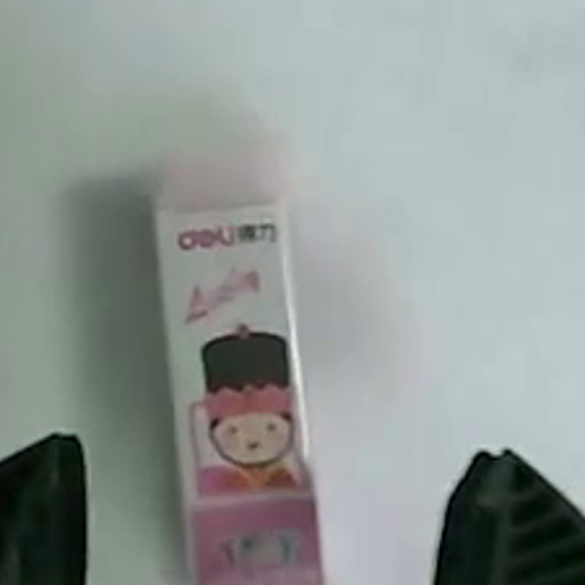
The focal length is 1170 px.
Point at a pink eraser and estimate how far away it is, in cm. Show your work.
Location: (250, 370)
Opposite edges: (174, 405), (301, 391)
Size in the image = √((301 − 174)² + (405 − 391)²) = 128 px
Physical size ≈ 1.8 cm
Distance from the camera = focal length × physical size / size in the image = 1170 × 1.8 / 128 = 16.5 cm
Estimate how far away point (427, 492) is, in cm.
18.1
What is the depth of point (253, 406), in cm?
16.5
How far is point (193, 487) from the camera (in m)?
0.164
